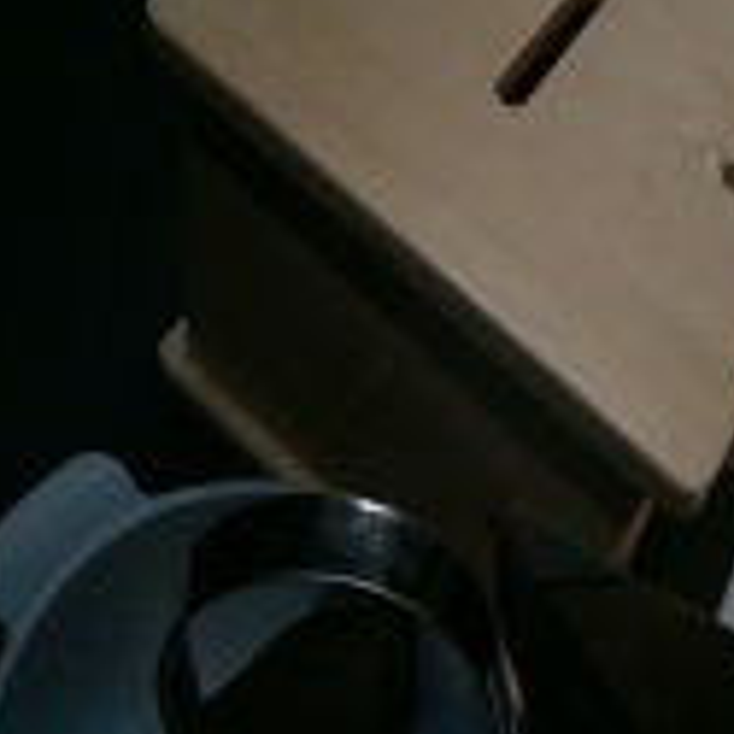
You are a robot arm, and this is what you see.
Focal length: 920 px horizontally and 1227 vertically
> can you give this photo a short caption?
slotted wooden box beside a round container
> How far is the pale wooden box at pixel <525, 155> from where the picture was taken? (in centimetres)
19.4 cm
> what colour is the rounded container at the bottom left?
dull blue-grey
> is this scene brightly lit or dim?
pretty dim
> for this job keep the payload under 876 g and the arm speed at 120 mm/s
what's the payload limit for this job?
876 g
> Can you tell how far the spot at <513, 55> is from the camera? (in centimetres)
20.7 cm
